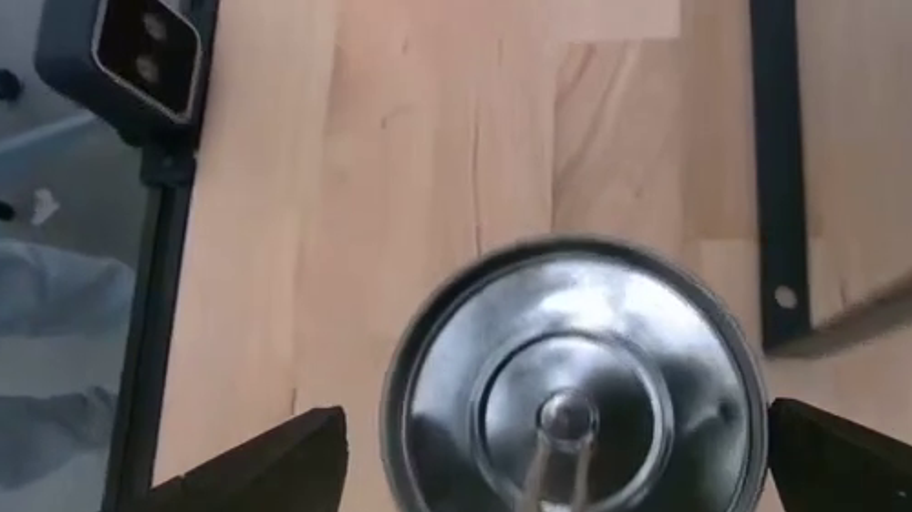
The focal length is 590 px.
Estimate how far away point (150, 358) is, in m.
0.23
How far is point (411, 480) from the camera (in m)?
0.10
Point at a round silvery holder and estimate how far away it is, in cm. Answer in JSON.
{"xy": [571, 347], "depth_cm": 10.1}
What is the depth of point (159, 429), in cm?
22.9
